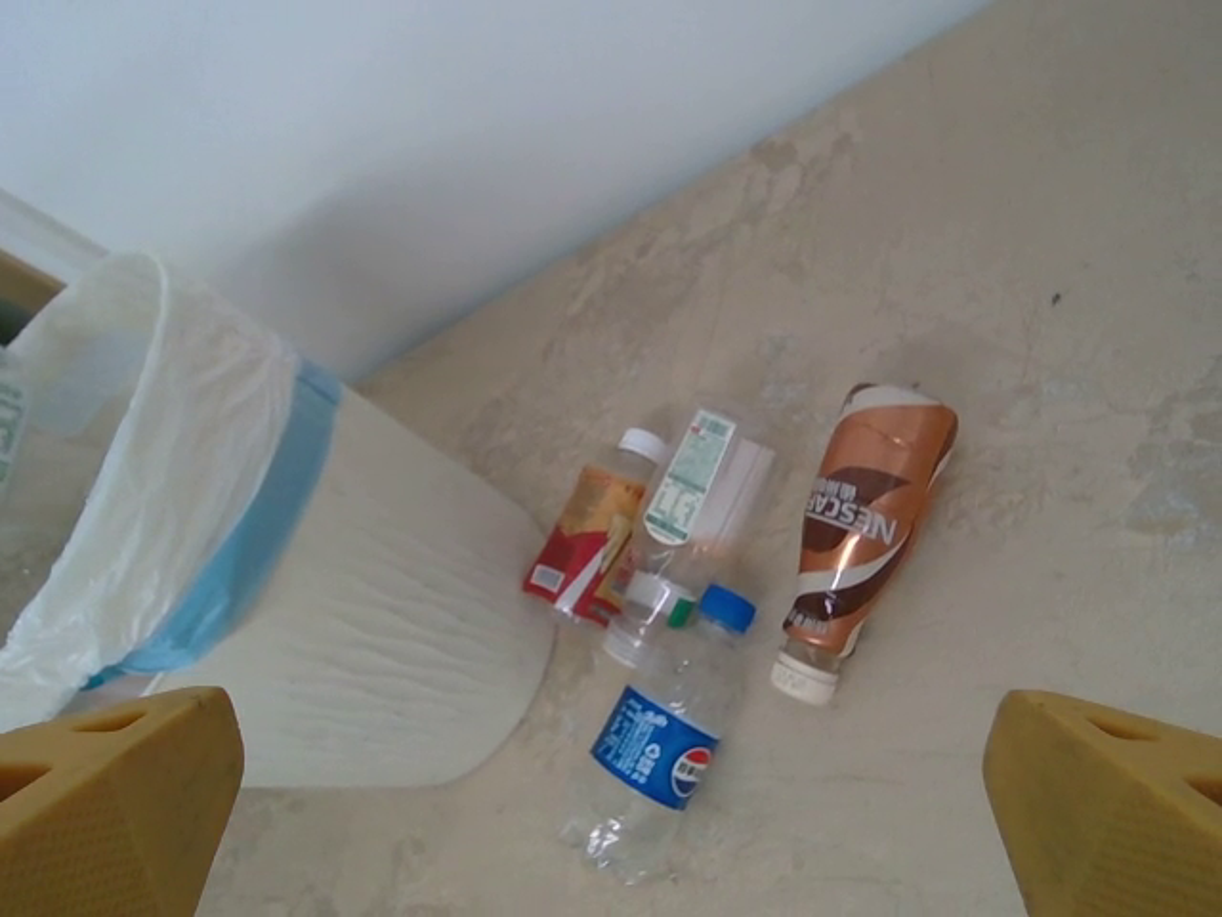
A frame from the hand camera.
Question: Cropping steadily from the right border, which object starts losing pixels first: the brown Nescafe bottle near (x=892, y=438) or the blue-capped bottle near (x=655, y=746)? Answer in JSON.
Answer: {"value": "the brown Nescafe bottle"}

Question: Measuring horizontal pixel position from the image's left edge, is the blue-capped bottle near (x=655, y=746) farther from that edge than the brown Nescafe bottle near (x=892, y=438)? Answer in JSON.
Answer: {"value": "no"}

